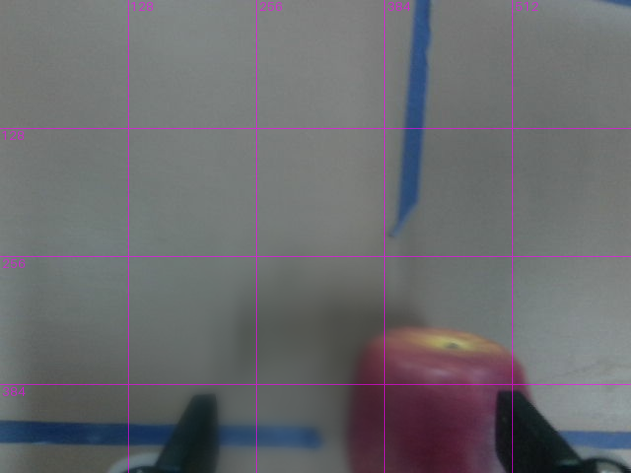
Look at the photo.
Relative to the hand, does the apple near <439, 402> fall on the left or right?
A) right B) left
A)
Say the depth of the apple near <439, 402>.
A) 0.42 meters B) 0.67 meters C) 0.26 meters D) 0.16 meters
D)
